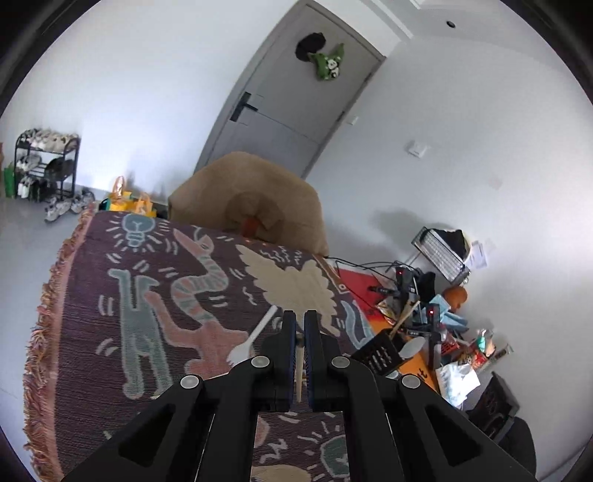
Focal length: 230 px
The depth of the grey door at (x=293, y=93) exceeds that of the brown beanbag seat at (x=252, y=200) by 59 centimetres.
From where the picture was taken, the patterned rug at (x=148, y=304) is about 30 centimetres away.
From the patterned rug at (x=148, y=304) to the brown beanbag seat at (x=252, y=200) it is 53 centimetres.
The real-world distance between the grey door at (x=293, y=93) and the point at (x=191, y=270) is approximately 153 centimetres.
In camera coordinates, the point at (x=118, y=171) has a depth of 121 centimetres.
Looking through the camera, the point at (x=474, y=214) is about 76 centimetres away.
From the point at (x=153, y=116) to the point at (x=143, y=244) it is 134 centimetres.
